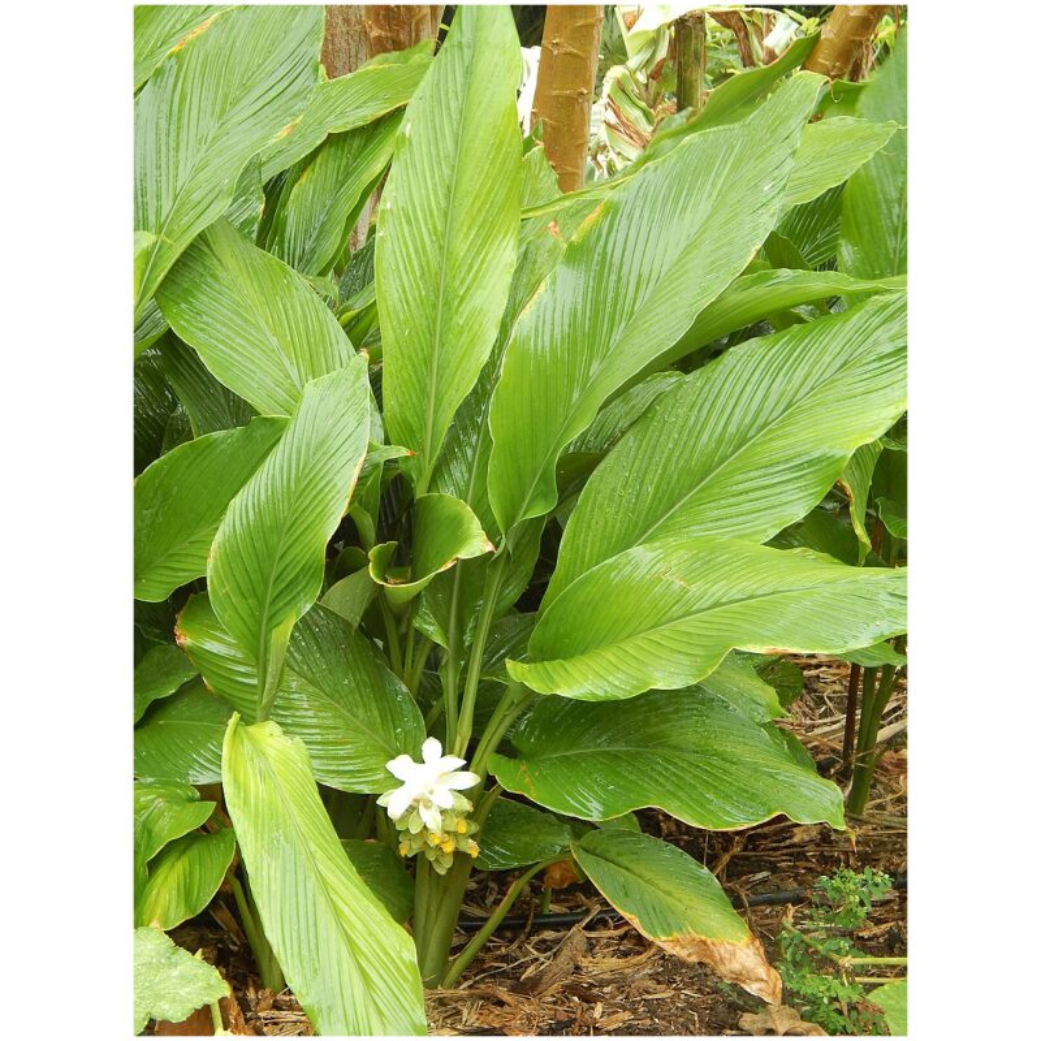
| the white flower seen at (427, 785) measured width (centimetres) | 9.0 |
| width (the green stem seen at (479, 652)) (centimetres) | 1.2 |
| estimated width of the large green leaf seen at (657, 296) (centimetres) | 15.4 |
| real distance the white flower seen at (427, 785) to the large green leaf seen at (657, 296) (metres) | 0.565 |
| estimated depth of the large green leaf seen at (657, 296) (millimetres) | 1703 |
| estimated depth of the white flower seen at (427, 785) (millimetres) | 1604 |
